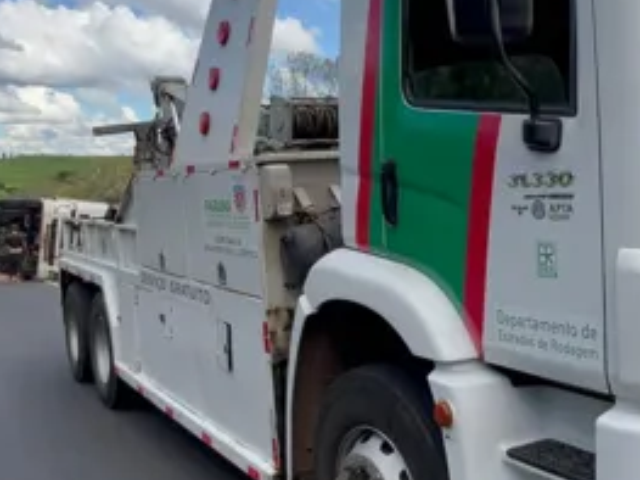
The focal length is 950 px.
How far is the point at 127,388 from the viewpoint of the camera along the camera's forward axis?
24.6 ft

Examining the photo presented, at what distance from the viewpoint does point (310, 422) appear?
12.9ft

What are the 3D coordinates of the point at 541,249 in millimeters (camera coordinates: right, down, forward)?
(632, 27, 2670)

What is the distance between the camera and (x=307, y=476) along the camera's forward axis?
13.4 ft

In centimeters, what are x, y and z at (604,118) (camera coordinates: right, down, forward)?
(74, -32, 242)

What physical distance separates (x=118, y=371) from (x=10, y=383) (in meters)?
2.49

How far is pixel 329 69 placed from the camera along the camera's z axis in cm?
491

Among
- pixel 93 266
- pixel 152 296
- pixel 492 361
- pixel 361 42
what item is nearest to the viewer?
pixel 492 361

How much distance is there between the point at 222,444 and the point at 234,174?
1372 mm

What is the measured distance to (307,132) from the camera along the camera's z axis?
16.5 ft

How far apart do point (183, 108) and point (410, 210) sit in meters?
2.83

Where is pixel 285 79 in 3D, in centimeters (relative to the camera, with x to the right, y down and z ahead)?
(-17, -85, 505)

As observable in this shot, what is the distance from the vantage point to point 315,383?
3.88 meters

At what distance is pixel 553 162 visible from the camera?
260cm

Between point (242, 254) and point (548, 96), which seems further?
point (242, 254)

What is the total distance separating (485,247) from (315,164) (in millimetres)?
1555

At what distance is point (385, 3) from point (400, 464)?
162cm

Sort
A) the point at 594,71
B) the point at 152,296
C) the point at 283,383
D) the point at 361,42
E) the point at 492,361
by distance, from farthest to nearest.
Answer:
1. the point at 152,296
2. the point at 283,383
3. the point at 361,42
4. the point at 492,361
5. the point at 594,71

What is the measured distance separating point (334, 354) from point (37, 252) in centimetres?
2384

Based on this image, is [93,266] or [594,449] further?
[93,266]

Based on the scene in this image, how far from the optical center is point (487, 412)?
283cm

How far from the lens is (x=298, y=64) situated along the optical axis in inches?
200

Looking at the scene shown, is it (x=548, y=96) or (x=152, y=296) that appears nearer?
(x=548, y=96)
